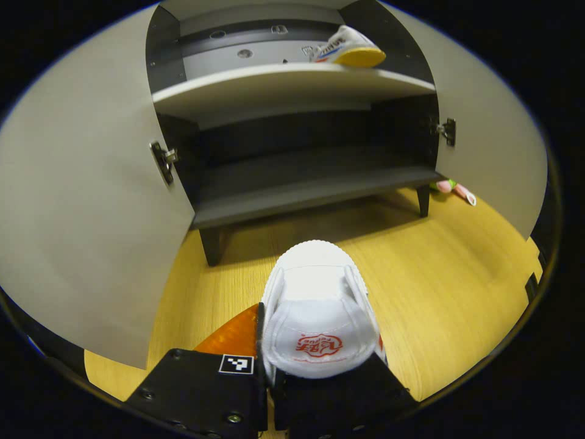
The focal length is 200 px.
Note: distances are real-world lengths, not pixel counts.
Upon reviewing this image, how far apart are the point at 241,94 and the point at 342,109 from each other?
298mm

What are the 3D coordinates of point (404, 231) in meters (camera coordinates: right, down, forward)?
(0.204, 0.025, 0.312)

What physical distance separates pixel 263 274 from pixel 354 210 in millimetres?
231

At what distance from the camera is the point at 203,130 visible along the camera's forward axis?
0.369m

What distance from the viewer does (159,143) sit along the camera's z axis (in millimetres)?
167

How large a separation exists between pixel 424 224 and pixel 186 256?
1.556ft

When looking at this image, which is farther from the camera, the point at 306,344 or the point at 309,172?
the point at 309,172

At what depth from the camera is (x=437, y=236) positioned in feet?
0.931

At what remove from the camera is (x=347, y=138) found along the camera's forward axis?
1.477ft

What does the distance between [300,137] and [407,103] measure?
27.1 cm

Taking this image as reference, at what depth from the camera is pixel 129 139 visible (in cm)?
11.2

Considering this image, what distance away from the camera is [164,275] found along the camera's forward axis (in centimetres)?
14.8

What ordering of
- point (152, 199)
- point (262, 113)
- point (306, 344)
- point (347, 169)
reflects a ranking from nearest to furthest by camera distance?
1. point (306, 344)
2. point (152, 199)
3. point (347, 169)
4. point (262, 113)

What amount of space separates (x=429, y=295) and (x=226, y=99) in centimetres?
43.4

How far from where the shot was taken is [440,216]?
325mm

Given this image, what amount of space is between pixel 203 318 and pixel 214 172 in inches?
12.12

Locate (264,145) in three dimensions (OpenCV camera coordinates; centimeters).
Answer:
(-6.4, -19.7, 42.3)

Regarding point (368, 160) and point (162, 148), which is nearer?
point (162, 148)

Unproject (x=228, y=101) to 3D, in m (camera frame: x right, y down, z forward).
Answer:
(-0.097, -0.215, 0.244)

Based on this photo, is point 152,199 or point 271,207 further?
point 271,207

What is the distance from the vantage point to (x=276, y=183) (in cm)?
28.3

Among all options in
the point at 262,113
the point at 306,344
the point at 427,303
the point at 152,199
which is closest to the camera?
the point at 306,344

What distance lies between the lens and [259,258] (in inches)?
12.43
